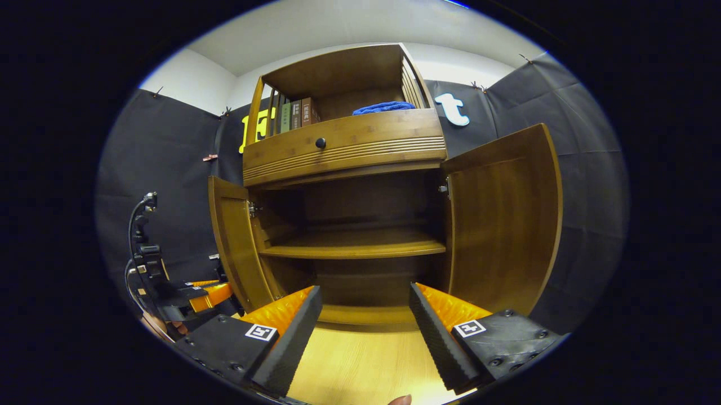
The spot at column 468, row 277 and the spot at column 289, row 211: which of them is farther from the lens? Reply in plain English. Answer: Between the spot at column 468, row 277 and the spot at column 289, row 211, the object deeper in the scene is the spot at column 289, row 211.
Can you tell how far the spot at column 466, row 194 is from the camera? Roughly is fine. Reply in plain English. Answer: Seen from the camera, the spot at column 466, row 194 lies at a depth of 0.30 meters.
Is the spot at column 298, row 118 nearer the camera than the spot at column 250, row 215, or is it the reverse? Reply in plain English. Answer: Weighing the spot at column 298, row 118 against the spot at column 250, row 215 for camera distance, the nearer is the spot at column 250, row 215.
